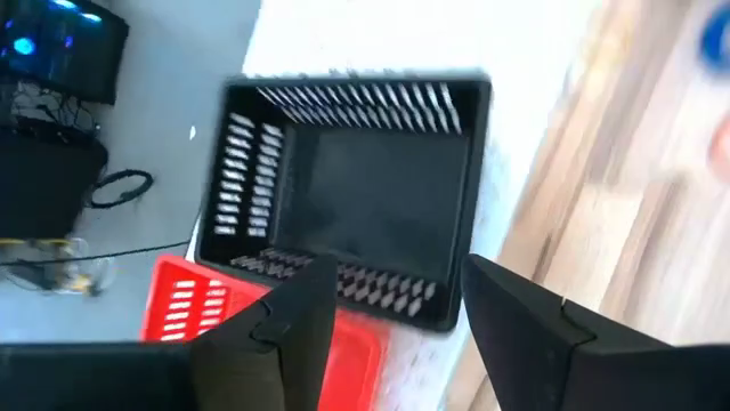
Question: Poking the red basket seen at (188, 308) so it moves toward the image's vertical centre line: right or left side?
Answer: left

Question: Could the gripper sweep through the whole left half of the photo and hit the part of the red basket seen at (188, 308)?
Answer: yes

